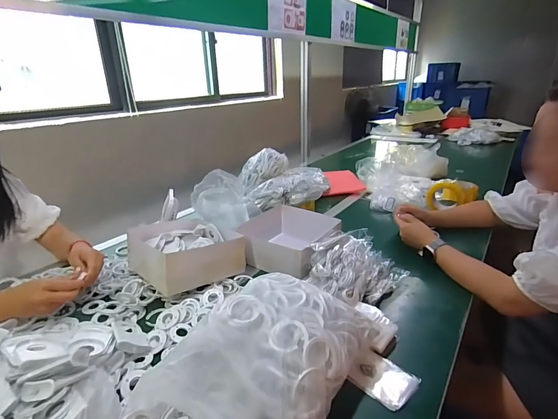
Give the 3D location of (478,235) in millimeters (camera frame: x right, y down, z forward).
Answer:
(612, 78, 1020)

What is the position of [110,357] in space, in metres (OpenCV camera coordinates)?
(-0.272, 0.239, 0.536)

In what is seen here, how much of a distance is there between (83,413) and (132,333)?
211mm

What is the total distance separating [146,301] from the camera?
712mm

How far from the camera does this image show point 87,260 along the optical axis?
717mm

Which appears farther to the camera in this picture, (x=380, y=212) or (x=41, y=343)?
(x=380, y=212)

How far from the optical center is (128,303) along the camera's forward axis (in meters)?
0.702

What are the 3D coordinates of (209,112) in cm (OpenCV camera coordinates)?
(-49.1, -68.3, 233.4)

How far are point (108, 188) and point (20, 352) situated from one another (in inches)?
61.75

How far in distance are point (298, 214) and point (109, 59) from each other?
4.601 feet

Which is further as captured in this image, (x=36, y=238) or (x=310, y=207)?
(x=310, y=207)

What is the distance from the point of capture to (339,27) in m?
1.682

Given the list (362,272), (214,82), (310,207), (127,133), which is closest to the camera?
(362,272)

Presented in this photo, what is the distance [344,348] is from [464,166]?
1.766 m

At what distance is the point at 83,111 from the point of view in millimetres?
1742

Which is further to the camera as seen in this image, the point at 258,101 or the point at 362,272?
the point at 258,101

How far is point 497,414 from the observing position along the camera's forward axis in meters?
0.763

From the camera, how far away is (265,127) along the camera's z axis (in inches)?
113.48

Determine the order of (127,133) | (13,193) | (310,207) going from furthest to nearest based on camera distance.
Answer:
(127,133) → (310,207) → (13,193)

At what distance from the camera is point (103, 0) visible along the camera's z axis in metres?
1.050

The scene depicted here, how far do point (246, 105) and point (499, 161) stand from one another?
68.35 inches

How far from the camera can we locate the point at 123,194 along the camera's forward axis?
199.0 cm

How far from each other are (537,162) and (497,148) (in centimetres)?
141.7
